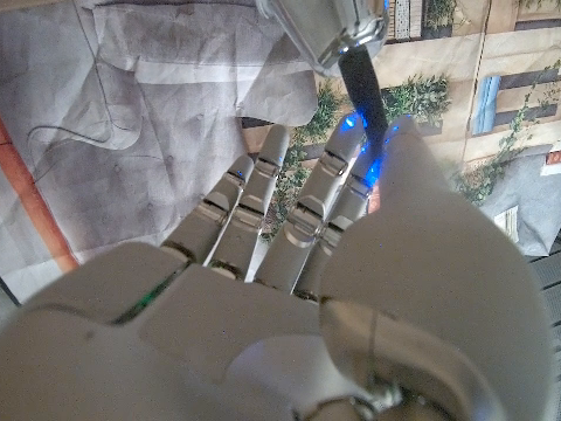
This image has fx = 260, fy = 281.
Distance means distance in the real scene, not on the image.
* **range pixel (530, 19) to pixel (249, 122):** 64.5 cm
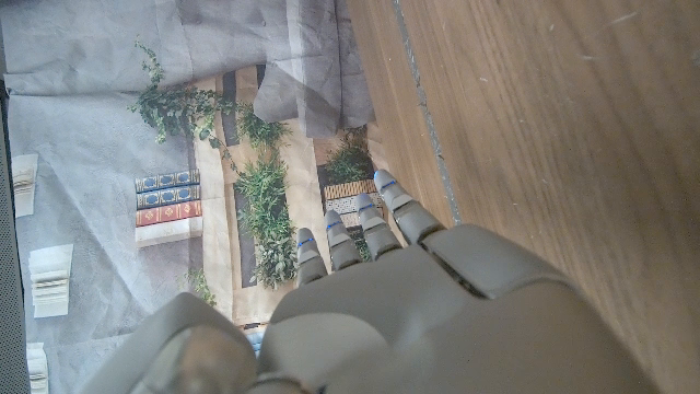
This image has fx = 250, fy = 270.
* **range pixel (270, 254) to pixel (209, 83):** 38.7 cm
